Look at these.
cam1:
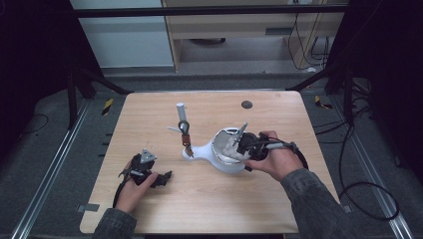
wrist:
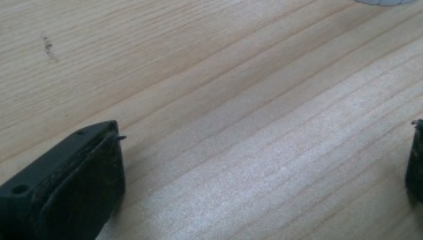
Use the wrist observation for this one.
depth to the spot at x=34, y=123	11.2 centimetres
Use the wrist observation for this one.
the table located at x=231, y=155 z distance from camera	10.1 centimetres
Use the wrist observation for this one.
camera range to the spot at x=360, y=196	9.1 centimetres
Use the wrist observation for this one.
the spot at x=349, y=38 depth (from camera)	11.8 centimetres
